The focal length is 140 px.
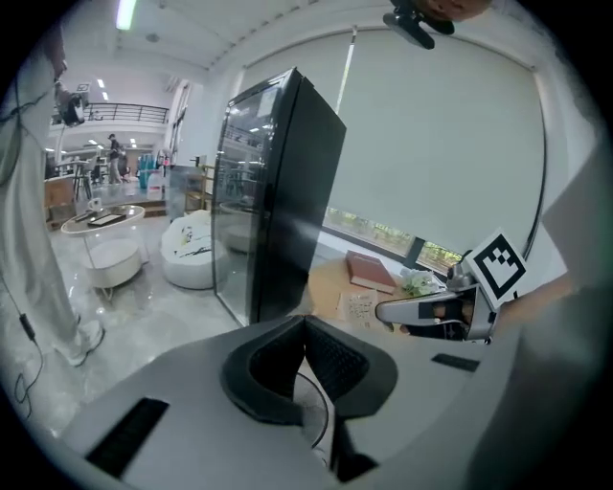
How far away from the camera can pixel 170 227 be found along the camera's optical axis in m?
1.006

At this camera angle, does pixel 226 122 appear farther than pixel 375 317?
Yes

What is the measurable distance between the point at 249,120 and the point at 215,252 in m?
0.579

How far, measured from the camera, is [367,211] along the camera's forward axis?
95.3cm

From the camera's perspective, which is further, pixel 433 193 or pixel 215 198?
pixel 433 193

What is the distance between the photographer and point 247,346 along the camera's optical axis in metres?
0.062

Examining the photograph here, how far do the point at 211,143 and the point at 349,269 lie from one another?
2651 millimetres

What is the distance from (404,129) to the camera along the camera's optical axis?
0.695 m

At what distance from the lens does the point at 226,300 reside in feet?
2.266

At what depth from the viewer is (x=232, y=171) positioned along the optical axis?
0.447 m

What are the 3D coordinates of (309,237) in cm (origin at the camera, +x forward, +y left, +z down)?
(66.3, -2.8, -3.8)

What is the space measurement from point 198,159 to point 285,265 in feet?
8.167

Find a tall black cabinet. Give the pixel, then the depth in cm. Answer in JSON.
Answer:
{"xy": [278, 191], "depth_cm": 40.3}

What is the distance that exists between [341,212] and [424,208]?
67.1 centimetres

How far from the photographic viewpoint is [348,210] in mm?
1016

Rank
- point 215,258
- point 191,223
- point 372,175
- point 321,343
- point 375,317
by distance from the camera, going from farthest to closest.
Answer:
point 191,223, point 372,175, point 215,258, point 375,317, point 321,343

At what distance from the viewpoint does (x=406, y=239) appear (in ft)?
3.225

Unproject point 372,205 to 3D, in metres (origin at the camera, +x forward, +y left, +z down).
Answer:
(0.929, -0.474, -0.284)
